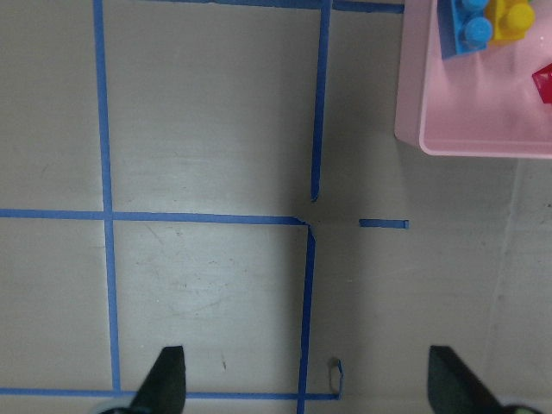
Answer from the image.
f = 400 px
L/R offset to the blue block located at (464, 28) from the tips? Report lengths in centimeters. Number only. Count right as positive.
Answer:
16.8
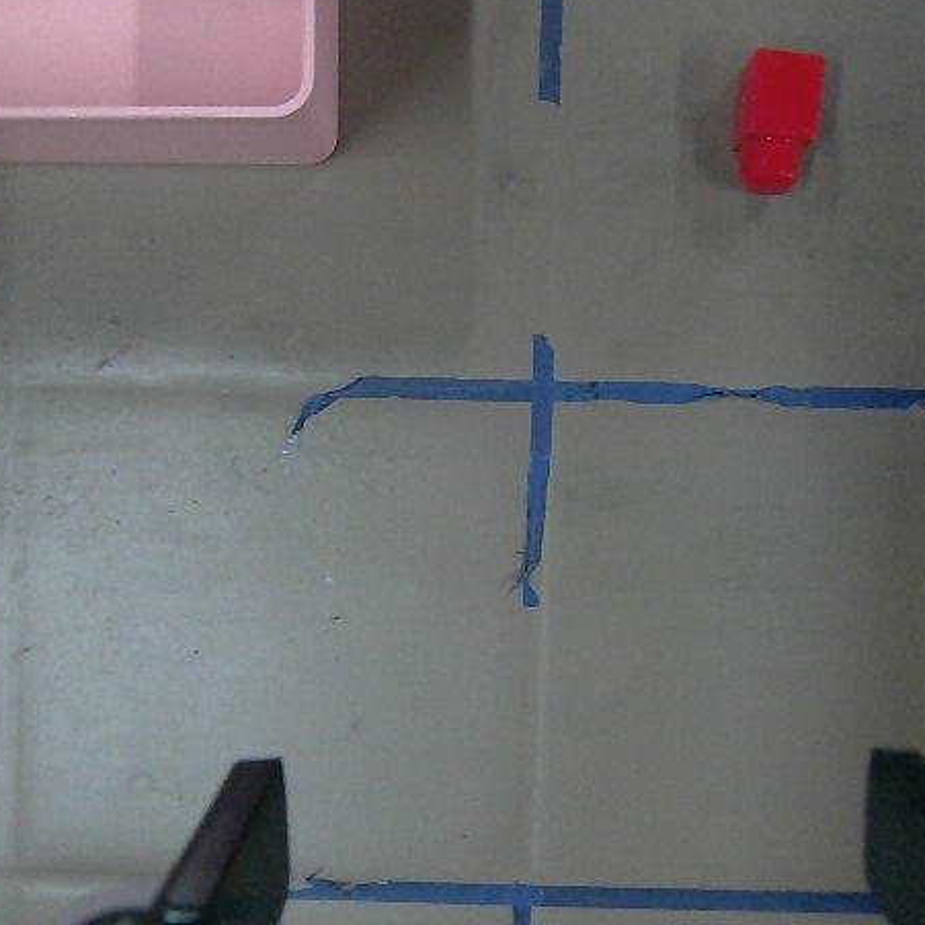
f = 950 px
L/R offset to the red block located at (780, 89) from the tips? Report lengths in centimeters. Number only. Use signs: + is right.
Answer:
10.9
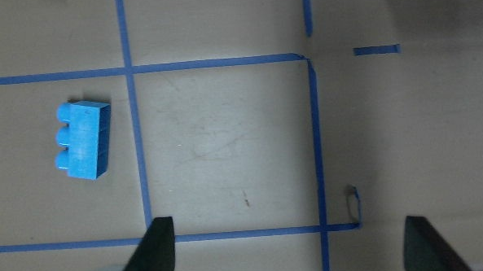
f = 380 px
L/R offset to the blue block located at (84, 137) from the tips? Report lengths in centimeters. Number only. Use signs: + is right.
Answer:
-24.0
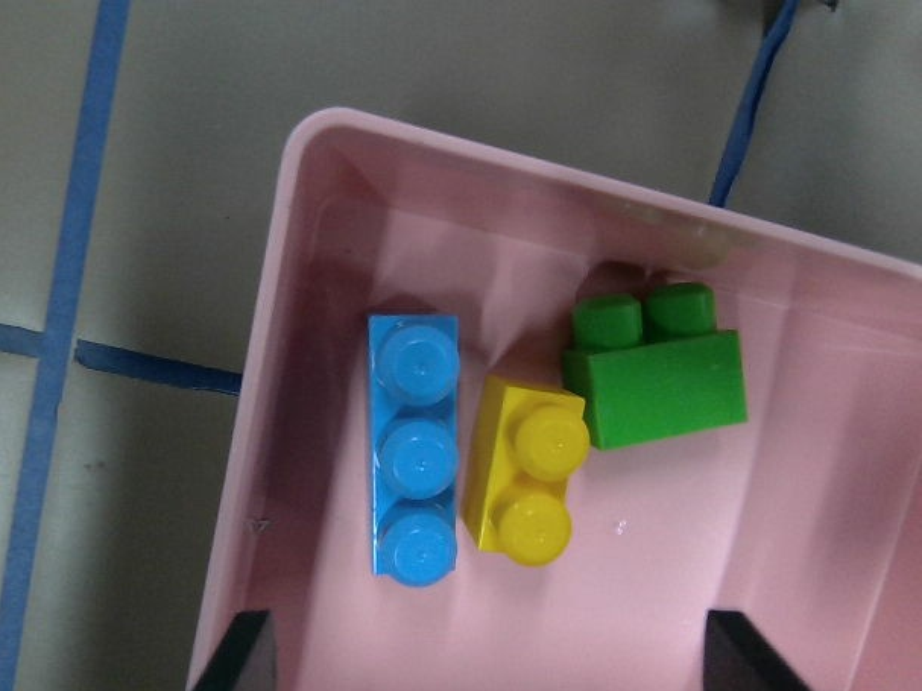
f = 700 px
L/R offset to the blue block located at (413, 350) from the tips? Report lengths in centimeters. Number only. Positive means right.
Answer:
-2.2
